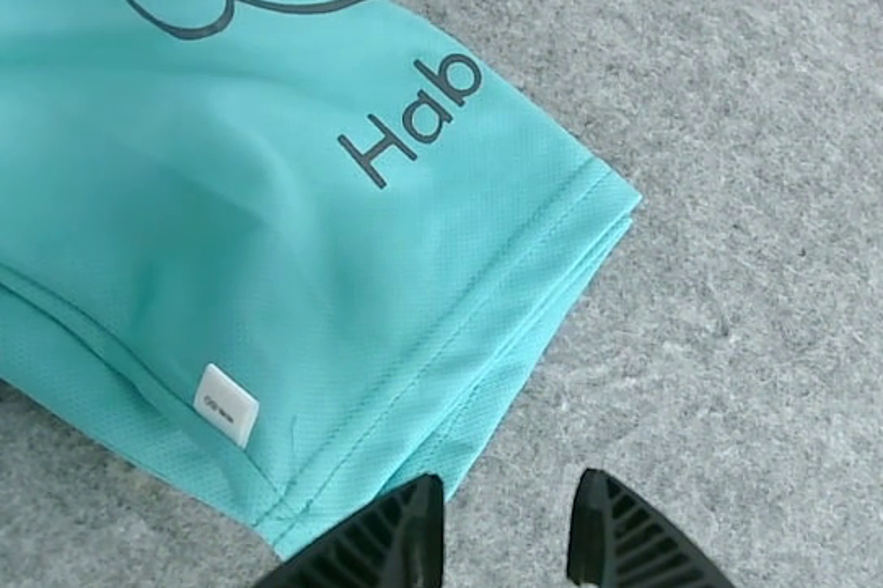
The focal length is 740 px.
To drag the small white sewn label across to the teal shirt at (302, 243), does it go up or down in the image?
[A] up
[B] down
[A] up
Without touching the camera, which way should the teal shirt at (302, 243) be moved sideways so that it's centred horizontally in the frame?
[A] left
[B] right
[B] right
